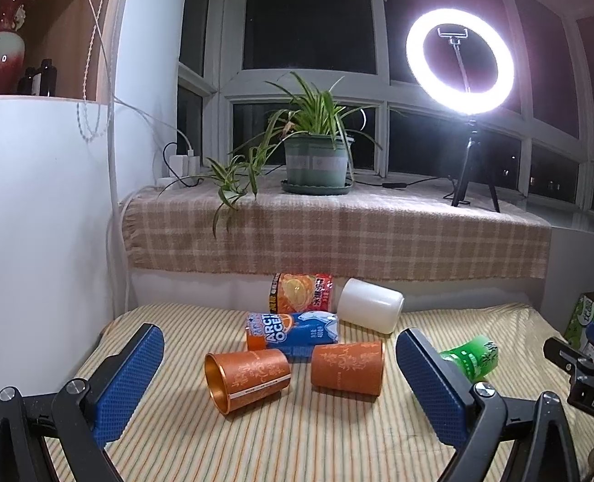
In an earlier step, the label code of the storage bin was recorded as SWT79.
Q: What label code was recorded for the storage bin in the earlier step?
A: SWT79
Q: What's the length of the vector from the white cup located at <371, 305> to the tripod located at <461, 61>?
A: approximately 559 millimeters
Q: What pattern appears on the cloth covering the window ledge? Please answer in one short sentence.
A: The cloth has a plaid pattern.
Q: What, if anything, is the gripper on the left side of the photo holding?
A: Nothing; it is empty.
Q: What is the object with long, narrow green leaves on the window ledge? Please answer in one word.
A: Plant
